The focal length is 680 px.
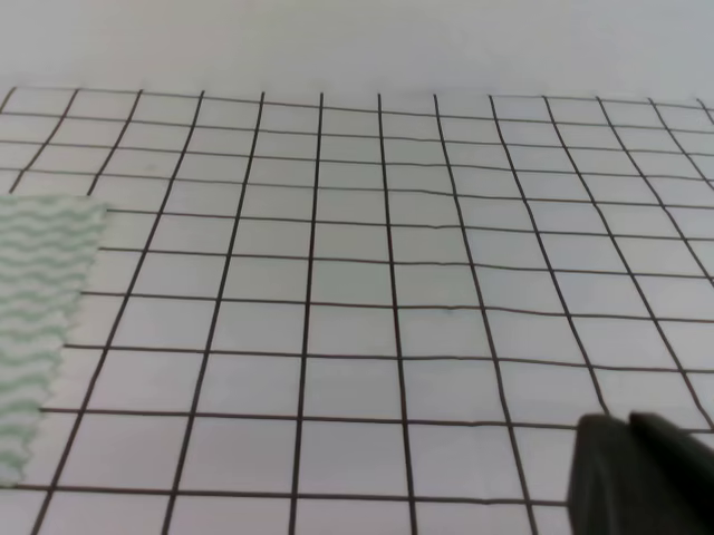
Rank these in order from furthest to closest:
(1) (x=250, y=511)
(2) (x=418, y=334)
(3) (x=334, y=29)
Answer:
1. (3) (x=334, y=29)
2. (2) (x=418, y=334)
3. (1) (x=250, y=511)

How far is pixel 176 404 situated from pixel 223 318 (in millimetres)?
61

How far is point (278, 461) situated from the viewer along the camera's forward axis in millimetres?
293

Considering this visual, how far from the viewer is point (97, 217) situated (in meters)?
0.417

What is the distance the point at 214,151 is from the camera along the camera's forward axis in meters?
0.491

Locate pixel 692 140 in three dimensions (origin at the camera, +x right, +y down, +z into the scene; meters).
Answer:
(0.279, -0.118, 0.551)

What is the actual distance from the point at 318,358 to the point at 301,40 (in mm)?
301

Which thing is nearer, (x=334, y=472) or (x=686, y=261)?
(x=334, y=472)

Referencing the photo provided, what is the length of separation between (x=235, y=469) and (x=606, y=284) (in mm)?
244

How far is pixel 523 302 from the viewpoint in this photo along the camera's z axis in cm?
38.6

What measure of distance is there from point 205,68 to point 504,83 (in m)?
0.248

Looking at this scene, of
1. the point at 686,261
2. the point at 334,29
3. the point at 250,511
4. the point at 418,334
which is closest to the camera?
the point at 250,511

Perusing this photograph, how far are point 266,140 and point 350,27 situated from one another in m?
0.116

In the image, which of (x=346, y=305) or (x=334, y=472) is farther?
(x=346, y=305)

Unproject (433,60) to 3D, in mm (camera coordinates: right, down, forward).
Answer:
(72, -186, 557)

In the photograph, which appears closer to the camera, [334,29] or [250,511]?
[250,511]

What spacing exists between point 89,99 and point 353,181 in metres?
0.221

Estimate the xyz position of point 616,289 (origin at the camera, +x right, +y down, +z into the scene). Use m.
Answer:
(0.159, 0.001, 0.400)

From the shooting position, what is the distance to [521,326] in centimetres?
37.0

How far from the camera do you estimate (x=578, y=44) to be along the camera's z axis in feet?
1.838

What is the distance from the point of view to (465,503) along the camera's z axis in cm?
28.4

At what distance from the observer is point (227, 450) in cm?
29.6

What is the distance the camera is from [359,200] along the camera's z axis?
0.457 metres
